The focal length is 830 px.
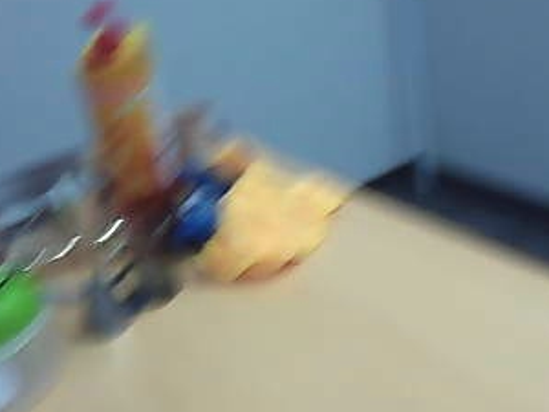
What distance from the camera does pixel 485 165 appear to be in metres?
2.72

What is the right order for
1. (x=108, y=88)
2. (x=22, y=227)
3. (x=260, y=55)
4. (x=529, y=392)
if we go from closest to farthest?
1. (x=529, y=392)
2. (x=108, y=88)
3. (x=22, y=227)
4. (x=260, y=55)

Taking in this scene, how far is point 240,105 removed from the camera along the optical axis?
2330mm

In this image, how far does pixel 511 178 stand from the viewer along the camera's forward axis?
2653mm

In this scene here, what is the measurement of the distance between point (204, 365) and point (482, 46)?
1950mm

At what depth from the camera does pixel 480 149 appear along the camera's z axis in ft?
8.84

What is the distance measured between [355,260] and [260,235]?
11.3 cm

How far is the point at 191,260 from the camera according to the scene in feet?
3.26

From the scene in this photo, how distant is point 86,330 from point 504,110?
1.93 m

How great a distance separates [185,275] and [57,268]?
170mm

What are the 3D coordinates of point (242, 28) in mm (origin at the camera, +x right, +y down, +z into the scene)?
(-85, -477, 2251)

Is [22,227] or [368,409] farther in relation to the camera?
[22,227]

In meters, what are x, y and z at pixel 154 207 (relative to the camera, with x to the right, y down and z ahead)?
(-0.135, 0.002, 0.957)

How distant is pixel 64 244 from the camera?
1062 millimetres

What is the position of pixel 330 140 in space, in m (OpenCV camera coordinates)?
(0.176, -0.209, 2.623)

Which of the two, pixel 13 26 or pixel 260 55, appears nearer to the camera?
pixel 13 26

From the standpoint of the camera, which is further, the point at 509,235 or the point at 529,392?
the point at 509,235

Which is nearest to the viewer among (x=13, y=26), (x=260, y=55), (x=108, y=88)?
(x=108, y=88)

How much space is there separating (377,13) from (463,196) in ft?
2.44

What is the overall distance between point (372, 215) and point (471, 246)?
14.8 centimetres

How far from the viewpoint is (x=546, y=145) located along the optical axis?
2.48 metres

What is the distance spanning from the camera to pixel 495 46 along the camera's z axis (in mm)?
2472

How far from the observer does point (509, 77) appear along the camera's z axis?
2.48 m
